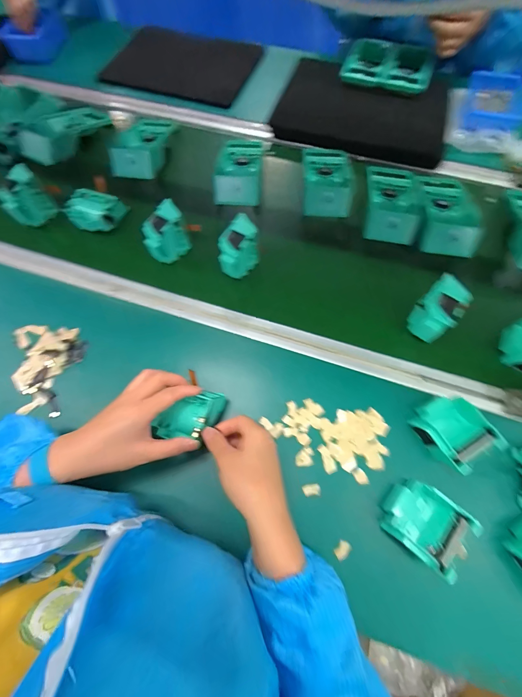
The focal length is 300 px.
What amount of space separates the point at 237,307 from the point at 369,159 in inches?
16.07

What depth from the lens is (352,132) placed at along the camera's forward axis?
2.145ft

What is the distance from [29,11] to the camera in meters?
0.728

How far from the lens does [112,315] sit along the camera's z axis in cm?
48.3

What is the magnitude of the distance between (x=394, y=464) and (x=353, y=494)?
67 mm

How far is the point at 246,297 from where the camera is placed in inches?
19.74

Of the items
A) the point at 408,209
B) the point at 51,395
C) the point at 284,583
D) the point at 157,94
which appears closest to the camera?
the point at 284,583

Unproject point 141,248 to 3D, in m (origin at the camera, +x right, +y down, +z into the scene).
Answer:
(-0.225, -0.188, 0.558)

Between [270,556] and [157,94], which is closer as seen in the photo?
[270,556]

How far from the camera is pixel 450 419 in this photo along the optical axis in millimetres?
385

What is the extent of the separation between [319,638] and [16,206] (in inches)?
28.45

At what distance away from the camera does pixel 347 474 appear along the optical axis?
1.270ft

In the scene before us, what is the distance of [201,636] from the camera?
187 mm

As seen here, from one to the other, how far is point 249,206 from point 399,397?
0.418 m

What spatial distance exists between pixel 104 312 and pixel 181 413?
232 mm

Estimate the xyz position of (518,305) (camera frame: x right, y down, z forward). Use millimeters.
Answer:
(435, -73, 502)

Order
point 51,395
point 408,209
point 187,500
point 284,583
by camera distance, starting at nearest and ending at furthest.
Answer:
point 284,583 < point 187,500 < point 51,395 < point 408,209

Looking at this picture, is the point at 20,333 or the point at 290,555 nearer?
the point at 290,555

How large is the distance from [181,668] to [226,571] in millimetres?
89

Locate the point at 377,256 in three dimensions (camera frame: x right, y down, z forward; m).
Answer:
(0.201, -0.160, 0.514)

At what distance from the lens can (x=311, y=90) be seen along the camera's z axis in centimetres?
65.7

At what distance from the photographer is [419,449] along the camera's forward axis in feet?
1.285

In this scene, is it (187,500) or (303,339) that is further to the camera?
(303,339)
